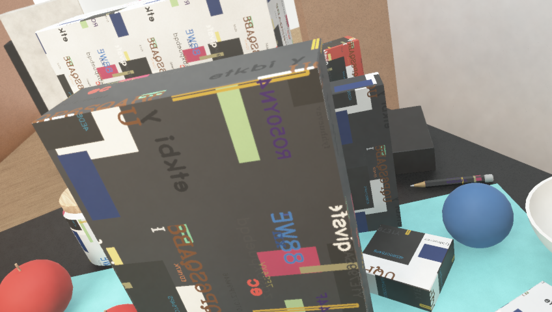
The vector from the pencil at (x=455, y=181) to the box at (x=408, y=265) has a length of eighteen centimetres.
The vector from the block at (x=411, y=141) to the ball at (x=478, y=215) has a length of twenty centimetres.
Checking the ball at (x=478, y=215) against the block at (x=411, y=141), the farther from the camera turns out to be the block.
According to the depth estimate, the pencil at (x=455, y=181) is fifty-four centimetres from the camera.
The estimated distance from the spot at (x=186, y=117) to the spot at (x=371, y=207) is thirty centimetres.
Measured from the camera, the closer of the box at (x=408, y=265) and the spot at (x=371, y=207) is the box at (x=408, y=265).
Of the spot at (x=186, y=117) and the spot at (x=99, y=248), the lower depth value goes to the spot at (x=186, y=117).
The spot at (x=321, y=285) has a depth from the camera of thirty centimetres.
